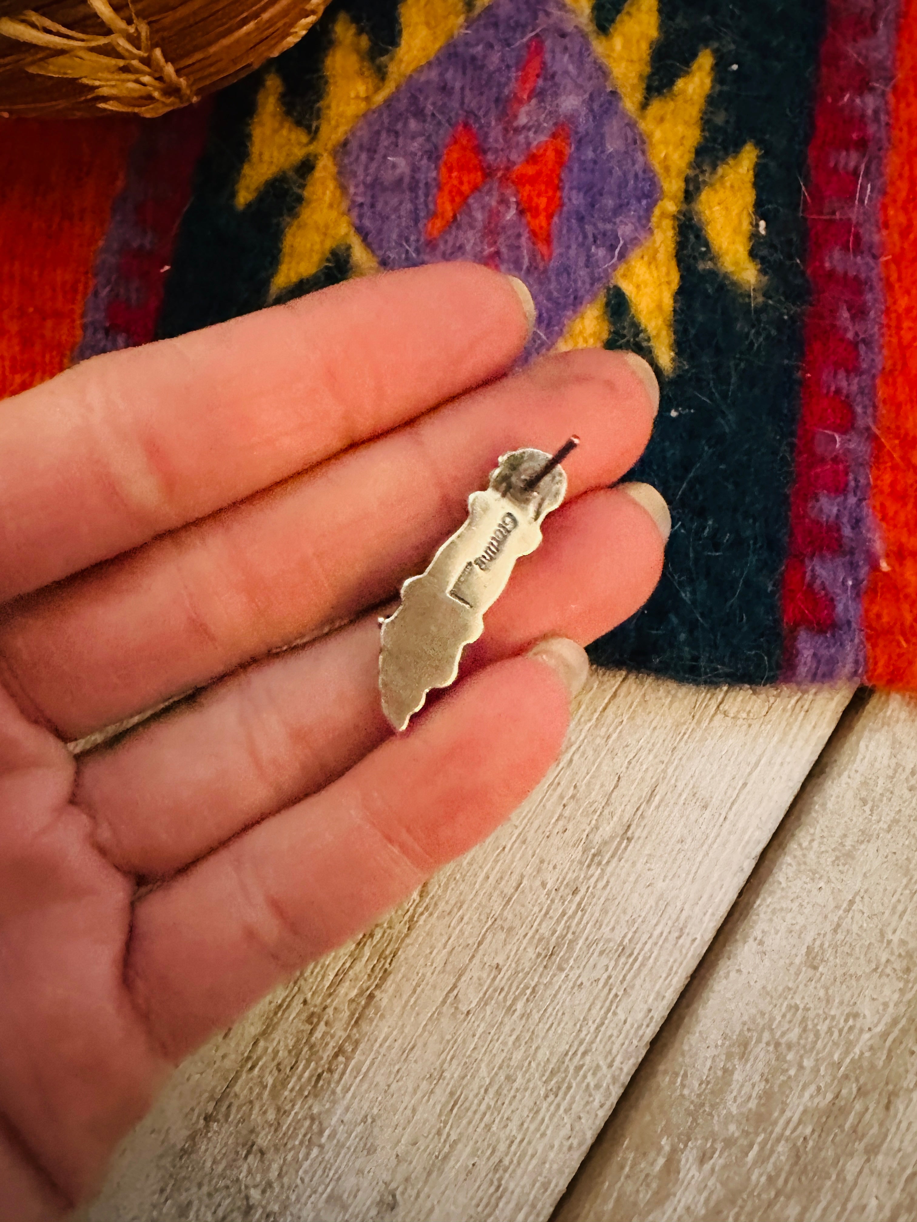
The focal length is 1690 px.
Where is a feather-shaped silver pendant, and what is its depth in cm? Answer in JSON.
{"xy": [465, 579], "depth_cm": 19.8}
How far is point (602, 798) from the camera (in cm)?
22.1
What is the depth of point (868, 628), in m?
0.220
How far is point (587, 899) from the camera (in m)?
0.219
